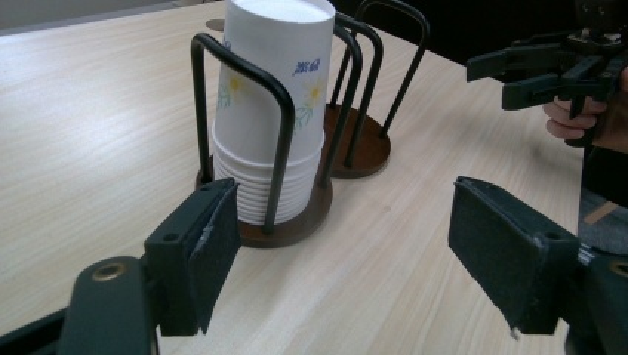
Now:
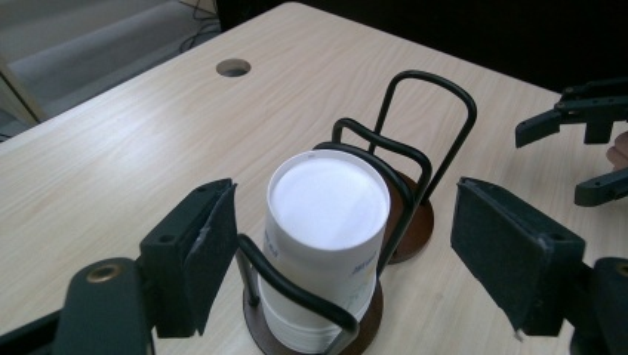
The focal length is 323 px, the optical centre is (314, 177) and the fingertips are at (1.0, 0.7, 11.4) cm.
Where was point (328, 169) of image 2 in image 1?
[283, 1]
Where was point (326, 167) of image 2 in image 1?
[281, 0]
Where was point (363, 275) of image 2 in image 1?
[308, 91]
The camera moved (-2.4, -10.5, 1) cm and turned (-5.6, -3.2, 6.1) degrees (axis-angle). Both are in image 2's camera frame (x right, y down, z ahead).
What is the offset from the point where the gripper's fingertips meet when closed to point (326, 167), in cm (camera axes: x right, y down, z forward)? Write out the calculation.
Match in image 1: (281, 0)
Lens distortion: small
Corrected for the turn = (281, 0) rotated by (5.6, 3.2, -6.1) degrees = (276, -38)
Shift in y = -38 - 167 = -205 px
Pixels from centre = -38 - 177 = -215 px
Depth = (focal length × move down - pixels from centre × move ahead) / shift = (323 × (-10.5) - (-215) × 1) / (-205) = (-3391.5 - (-215)) / (-205) = -3176.5 / (-205) = 15.5 cm
Right of the camera = (x - centre x) × depth / focal length = (326 - 314) × 15.5 / 323 = 0.6 cm
Down from the camera = (y - centre y) × depth / focal length = (167 - 177) × 15.5 / 323 = -0.5 cm
Offset = (right, down, depth) - fingertips = (0.6, -0.5, 15.5) - (1.0, 0.7, 11.4) = (-0.4, -1.2, 4.1) cm
Would the fingertips close on that exact spot? no
